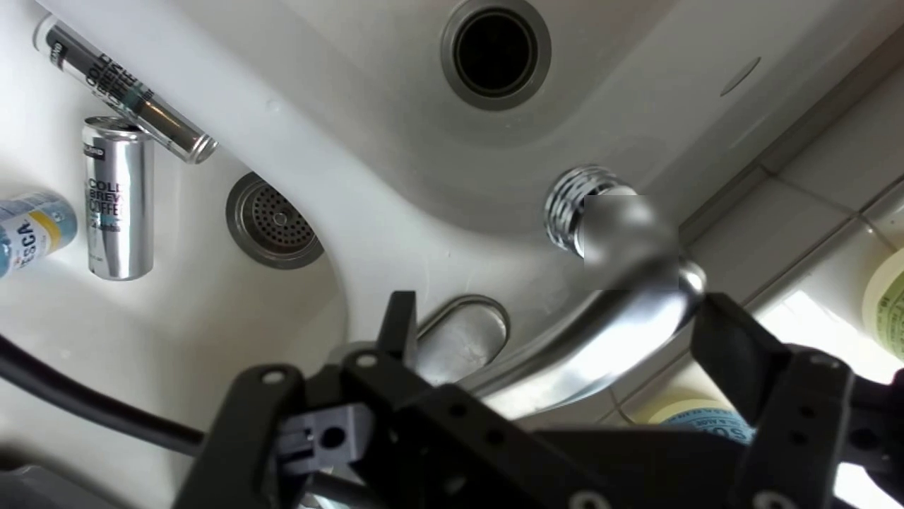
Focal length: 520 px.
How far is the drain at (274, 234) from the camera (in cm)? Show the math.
Physical size ≈ 11.1 cm
Edges: (231, 191), (305, 265)
Size in pixels = sqrt((305 - 231)^2 + (265 - 191)^2) = 105 px
Distance = focal length * physical size / size in pixels = 520 * 11.1 / 105 = 55.0 cm
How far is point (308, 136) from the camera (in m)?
0.332
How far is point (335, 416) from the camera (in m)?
0.113
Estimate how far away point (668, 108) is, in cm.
36.8
